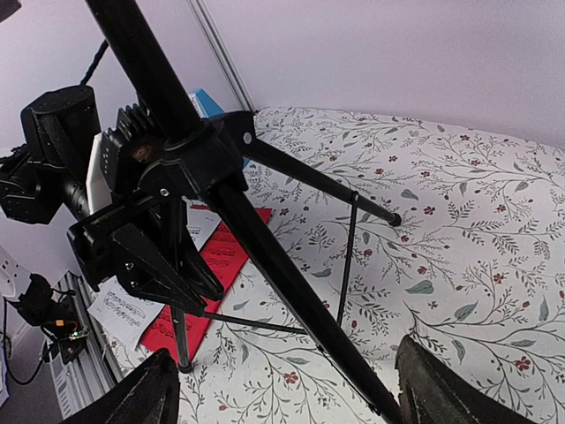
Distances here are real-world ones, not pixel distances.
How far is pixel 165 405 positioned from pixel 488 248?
14.78 inches

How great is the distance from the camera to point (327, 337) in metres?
0.13

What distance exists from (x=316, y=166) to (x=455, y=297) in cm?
35.6

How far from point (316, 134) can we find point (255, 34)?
1.079 feet

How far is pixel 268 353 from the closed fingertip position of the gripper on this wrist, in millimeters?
267

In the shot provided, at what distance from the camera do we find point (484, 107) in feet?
1.46

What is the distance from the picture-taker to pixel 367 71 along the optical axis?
573mm

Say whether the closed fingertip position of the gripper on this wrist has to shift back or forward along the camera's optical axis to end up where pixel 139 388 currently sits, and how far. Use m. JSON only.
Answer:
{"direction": "back", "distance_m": 0.027}

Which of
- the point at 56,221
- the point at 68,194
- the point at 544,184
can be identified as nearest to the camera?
the point at 68,194

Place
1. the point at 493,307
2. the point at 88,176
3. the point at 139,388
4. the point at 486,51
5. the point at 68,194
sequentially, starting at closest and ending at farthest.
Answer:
the point at 139,388 < the point at 88,176 < the point at 68,194 < the point at 493,307 < the point at 486,51

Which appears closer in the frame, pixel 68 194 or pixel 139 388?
pixel 139 388

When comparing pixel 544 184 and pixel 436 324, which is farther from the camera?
pixel 544 184

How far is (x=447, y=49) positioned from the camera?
421mm

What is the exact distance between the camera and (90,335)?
18.08 inches

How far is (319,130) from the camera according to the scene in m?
0.67

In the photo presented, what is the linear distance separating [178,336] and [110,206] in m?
0.14

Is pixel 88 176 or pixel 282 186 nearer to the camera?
pixel 88 176

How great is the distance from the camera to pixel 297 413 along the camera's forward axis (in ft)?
0.87

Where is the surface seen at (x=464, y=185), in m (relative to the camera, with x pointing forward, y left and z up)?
(0.395, -0.272, 0.037)

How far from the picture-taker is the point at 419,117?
564 mm

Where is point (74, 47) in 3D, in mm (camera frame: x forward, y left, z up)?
(530, 505, 394)

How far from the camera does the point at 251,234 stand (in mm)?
124

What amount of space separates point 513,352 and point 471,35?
1.522 feet

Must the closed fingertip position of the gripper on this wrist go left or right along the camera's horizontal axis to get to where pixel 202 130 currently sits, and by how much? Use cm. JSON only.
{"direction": "left", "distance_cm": 3.7}

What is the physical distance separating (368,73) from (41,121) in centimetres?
58.8

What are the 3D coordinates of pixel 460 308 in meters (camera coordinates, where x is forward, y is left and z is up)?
(0.281, -0.195, -0.108)

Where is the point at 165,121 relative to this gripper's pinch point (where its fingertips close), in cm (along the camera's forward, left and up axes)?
(2.6, 5.2, 9.1)
